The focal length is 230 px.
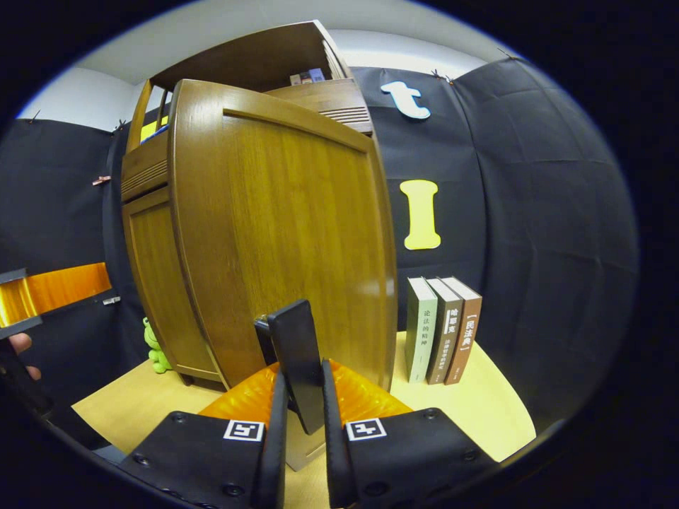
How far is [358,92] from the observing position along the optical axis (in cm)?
29.9

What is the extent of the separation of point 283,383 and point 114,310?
1.221 metres

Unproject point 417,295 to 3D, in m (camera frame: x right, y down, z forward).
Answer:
(0.182, 0.103, 0.493)

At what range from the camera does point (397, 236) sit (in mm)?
927

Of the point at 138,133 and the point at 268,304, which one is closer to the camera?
the point at 268,304

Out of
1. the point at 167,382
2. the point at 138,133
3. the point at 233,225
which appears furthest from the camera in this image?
the point at 167,382

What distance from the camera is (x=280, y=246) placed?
0.171 metres

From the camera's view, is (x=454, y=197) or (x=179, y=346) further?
(x=454, y=197)

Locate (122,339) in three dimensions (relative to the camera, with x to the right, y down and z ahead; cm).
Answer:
(-109.2, 50.5, 67.3)

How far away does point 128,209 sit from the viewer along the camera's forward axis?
335 mm

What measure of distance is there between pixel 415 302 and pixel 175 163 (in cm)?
52.7

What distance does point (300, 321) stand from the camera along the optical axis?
0.127m

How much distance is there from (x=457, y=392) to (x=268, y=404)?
0.582 metres

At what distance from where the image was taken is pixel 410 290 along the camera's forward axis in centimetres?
58.2

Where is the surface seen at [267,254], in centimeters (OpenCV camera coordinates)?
(-5.3, 0.0, 16.0)

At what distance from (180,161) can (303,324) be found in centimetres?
13.3

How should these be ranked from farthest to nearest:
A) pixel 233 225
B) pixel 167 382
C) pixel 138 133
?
pixel 167 382 → pixel 138 133 → pixel 233 225

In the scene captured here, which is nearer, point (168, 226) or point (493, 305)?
point (168, 226)

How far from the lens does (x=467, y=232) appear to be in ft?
3.017

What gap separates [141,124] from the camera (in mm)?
334

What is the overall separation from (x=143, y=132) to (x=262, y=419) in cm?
128.8

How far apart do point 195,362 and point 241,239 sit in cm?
52.3

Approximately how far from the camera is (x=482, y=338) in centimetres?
94.0
